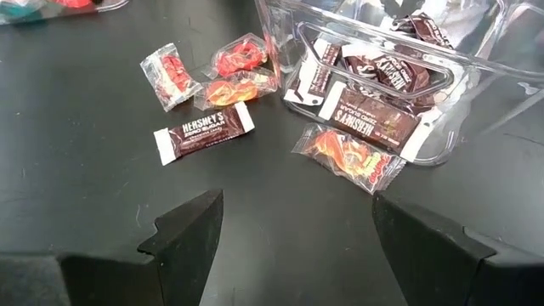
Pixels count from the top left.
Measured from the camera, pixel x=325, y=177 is 8.1 inches away.
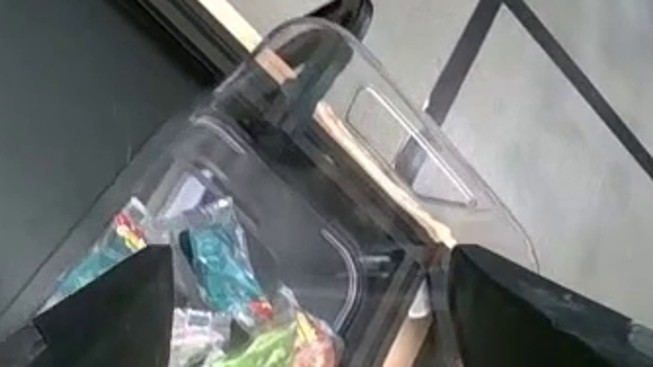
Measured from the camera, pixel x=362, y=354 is 13.7 inches away.
